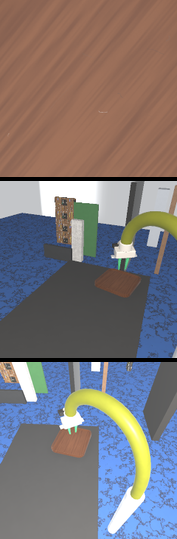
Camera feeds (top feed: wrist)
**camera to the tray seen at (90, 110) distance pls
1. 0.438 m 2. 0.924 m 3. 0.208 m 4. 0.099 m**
3.

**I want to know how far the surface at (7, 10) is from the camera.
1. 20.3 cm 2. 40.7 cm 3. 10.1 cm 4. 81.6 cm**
1.

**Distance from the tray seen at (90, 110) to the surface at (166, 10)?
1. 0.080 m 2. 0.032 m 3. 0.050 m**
1.

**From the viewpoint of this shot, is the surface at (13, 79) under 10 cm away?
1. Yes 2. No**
2.

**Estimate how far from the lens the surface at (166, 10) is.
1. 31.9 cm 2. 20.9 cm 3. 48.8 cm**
2.

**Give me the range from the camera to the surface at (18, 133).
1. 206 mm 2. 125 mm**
1.

